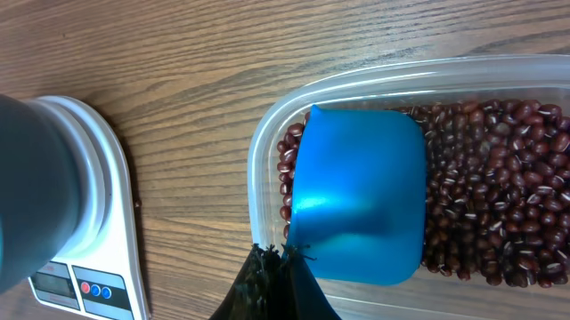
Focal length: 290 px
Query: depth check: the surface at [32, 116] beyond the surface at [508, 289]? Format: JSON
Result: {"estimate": true}
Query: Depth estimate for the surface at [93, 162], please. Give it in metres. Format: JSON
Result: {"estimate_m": 0.229}
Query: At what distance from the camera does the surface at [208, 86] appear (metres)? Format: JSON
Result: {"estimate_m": 0.224}
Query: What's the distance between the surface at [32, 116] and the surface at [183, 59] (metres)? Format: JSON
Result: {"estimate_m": 0.115}
